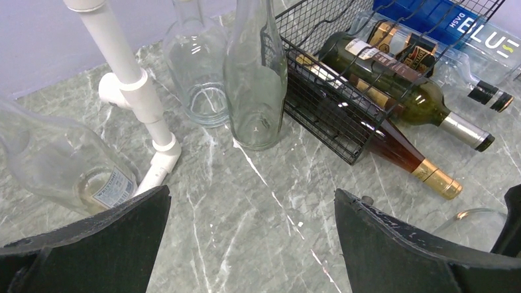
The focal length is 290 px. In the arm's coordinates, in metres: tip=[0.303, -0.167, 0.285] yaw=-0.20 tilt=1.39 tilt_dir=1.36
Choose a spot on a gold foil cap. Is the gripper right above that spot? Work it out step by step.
Gold foil cap: at (444, 185)
Where the gripper would land: (255, 269)
Offset right in the picture: about 0.259 m
Offset up in the picture: about 0.103 m
Picture right, in the arm's axes = (cos(yaw), sin(yaw)) = (cos(-0.20), sin(-0.20)) = (0.980, -0.199)
Picture up, in the arm's axes = (-sin(yaw), cos(yaw)) = (0.199, 0.980)
Move = offset right * picture right + offset up * picture up = 0.259 * (0.980, -0.199) + 0.103 * (0.199, 0.980) = (0.274, 0.049) m
Goal = tip + move = (0.303, -0.167) + (0.274, 0.049) = (0.577, -0.118) m
Length of the move = sqrt(0.274^2 + 0.049^2) = 0.278 m
Lined up (within 0.02 m)? 0.278 >= 0.02, so no
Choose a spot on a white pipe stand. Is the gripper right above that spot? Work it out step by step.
White pipe stand: at (126, 89)
Where the gripper would land: (255, 269)
Offset right in the picture: about -0.136 m
Offset up in the picture: about 0.150 m
Picture right, in the arm's axes = (cos(yaw), sin(yaw)) = (cos(-0.20), sin(-0.20)) = (0.980, -0.199)
Picture up, in the arm's axes = (-sin(yaw), cos(yaw)) = (0.199, 0.980)
Move = offset right * picture right + offset up * picture up = -0.136 * (0.980, -0.199) + 0.150 * (0.199, 0.980) = (-0.103, 0.174) m
Goal = tip + move = (0.303, -0.167) + (-0.103, 0.174) = (0.200, 0.007) m
Length of the move = sqrt((-0.103)^2 + 0.174^2) = 0.202 m
Lined up (within 0.02 m)? 0.202 >= 0.02, so no
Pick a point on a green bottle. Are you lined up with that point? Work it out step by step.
Green bottle: at (389, 82)
Where the gripper would land: (255, 269)
Offset right in the picture: about 0.201 m
Offset up in the picture: about 0.260 m
Picture right, in the arm's axes = (cos(yaw), sin(yaw)) = (cos(-0.20), sin(-0.20)) = (0.980, -0.199)
Picture up, in the arm's axes = (-sin(yaw), cos(yaw)) = (0.199, 0.980)
Move = offset right * picture right + offset up * picture up = 0.201 * (0.980, -0.199) + 0.260 * (0.199, 0.980) = (0.249, 0.215) m
Goal = tip + move = (0.303, -0.167) + (0.249, 0.215) = (0.552, 0.048) m
Length of the move = sqrt(0.249^2 + 0.215^2) = 0.329 m
Lined up (within 0.02 m)? 0.329 >= 0.02, so no
